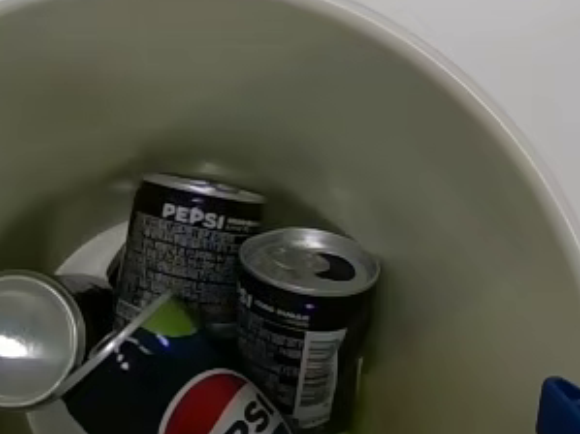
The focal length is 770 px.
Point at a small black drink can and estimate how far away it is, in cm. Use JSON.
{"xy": [193, 241], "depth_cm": 28.7}
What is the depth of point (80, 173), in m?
0.298
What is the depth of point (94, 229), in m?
0.355
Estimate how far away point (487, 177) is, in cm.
20.0
